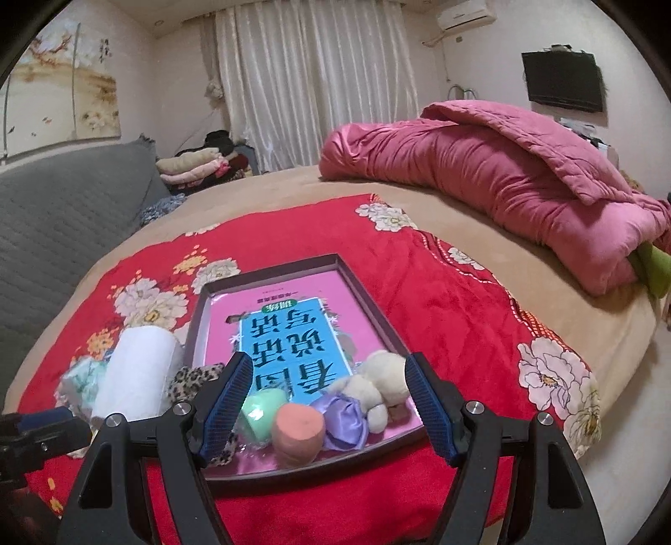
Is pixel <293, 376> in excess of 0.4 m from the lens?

No

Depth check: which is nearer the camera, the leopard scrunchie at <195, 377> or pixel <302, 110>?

The leopard scrunchie at <195, 377>

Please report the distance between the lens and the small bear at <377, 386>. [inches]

Approximately 7.7 in

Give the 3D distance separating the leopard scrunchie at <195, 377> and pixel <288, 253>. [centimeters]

Approximately 34.9 cm

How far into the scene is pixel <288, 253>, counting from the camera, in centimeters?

Approximately 51.4 cm

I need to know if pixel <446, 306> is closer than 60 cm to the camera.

Yes

